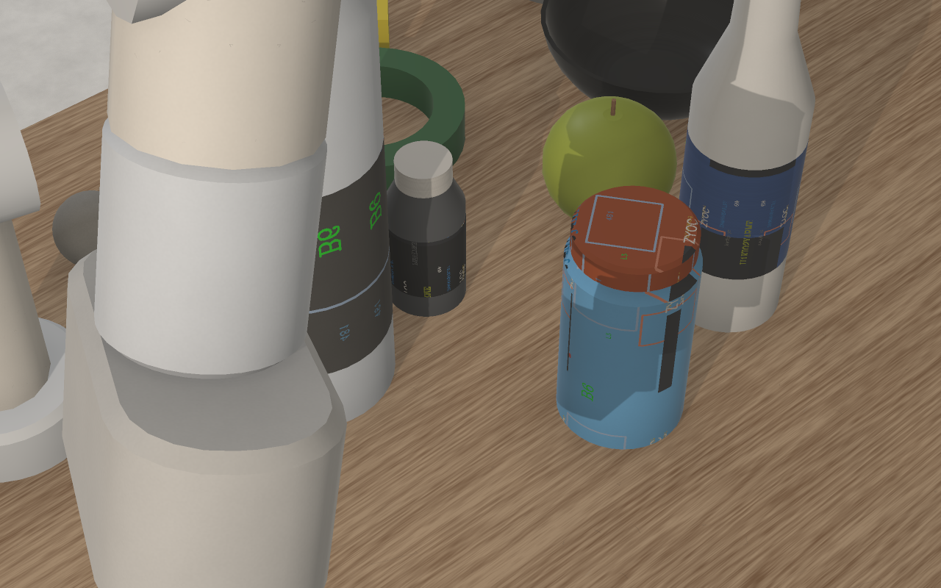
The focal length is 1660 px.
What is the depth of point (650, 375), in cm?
78.7
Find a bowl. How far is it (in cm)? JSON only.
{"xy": [635, 47], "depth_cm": 105.8}
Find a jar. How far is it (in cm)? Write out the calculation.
Position in the image: (628, 316)
Opposite edges: (560, 314), (694, 321)
Span in the image = sqrt((694 - 560)^2 + (321 - 314)^2) = 134 px
Physical span: about 6.3 cm
Distance from the camera = focal length * physical span / span in the image = 1660 * 6.3 / 134 = 78.0 cm
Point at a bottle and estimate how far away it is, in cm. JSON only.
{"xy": [426, 231], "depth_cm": 85.2}
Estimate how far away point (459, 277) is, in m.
0.889
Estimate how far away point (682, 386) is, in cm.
81.5
